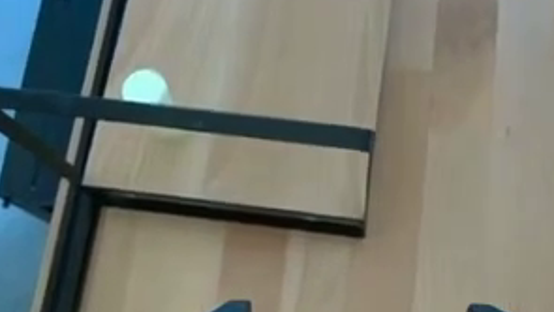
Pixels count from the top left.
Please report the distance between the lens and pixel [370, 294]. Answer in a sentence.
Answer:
It's 0.431 m away.
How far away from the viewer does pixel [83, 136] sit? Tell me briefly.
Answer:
Around 0.463 m.
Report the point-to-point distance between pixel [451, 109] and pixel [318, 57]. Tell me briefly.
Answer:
Just about 0.115 m.
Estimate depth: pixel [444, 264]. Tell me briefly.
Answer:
0.433 m.
